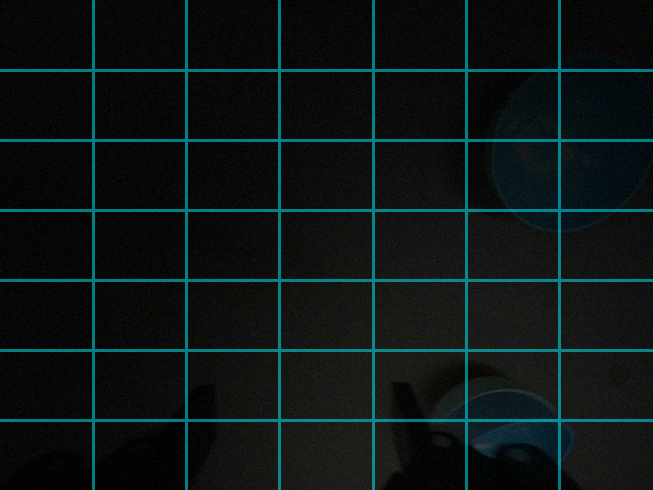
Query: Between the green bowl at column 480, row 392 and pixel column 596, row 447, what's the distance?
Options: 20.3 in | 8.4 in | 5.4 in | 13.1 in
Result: 8.4 in
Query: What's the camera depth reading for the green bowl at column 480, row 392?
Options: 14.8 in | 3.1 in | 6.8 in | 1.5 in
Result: 14.8 in
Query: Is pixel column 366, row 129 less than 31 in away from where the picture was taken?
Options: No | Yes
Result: Yes
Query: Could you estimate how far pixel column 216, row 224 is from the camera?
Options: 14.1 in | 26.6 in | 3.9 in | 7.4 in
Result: 14.1 in
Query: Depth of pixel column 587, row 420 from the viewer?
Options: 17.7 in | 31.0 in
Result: 17.7 in
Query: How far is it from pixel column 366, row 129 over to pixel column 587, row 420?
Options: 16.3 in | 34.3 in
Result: 16.3 in
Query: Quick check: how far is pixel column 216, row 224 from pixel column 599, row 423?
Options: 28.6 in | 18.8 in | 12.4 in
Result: 18.8 in
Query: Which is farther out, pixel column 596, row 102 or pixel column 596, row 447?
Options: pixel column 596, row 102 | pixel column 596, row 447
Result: pixel column 596, row 447
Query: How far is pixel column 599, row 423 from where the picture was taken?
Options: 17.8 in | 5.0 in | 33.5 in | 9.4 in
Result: 17.8 in
